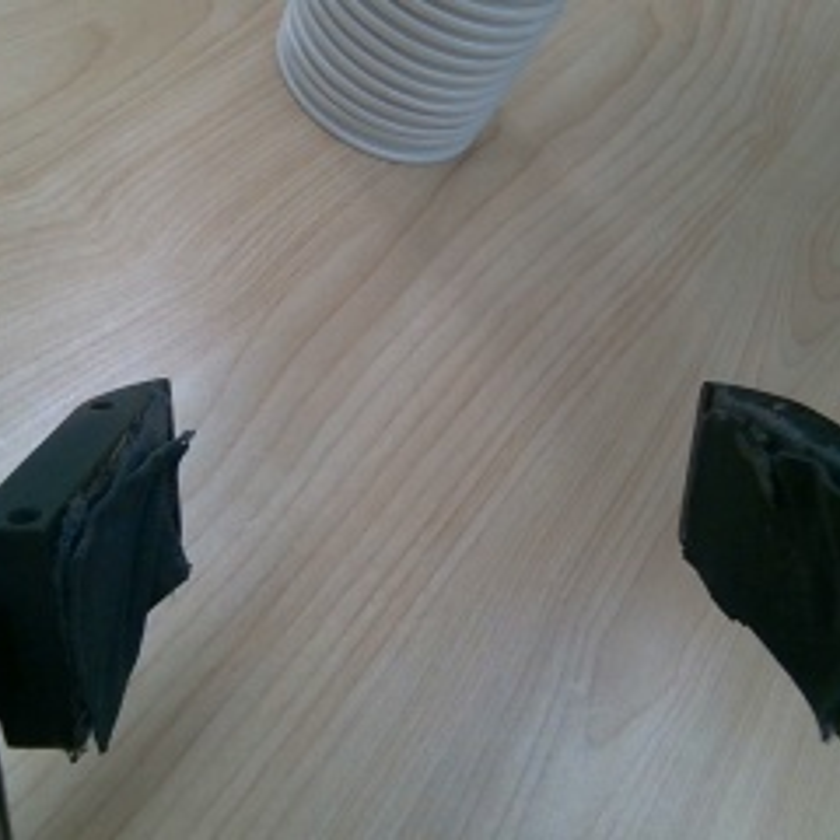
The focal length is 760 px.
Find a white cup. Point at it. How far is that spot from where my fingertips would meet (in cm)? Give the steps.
Where the fingertips would meet: at (425, 463), depth ≈ 11.2 cm
White cup: at (400, 68), depth ≈ 20.5 cm
Ahead = object depth - fingertip depth = 20.5 - 11.2 = 9.3 cm
Right of the fingertips ≈ 0.2 cm
Down from the fingertips ≈ -10.2 cm
Total distance = √(ahead² + right² + down²) = √(9.3² + 0.2² + (-10.2)²) = 13.8 cm
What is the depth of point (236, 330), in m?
0.189
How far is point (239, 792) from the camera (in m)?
0.146
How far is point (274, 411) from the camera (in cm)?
18.3
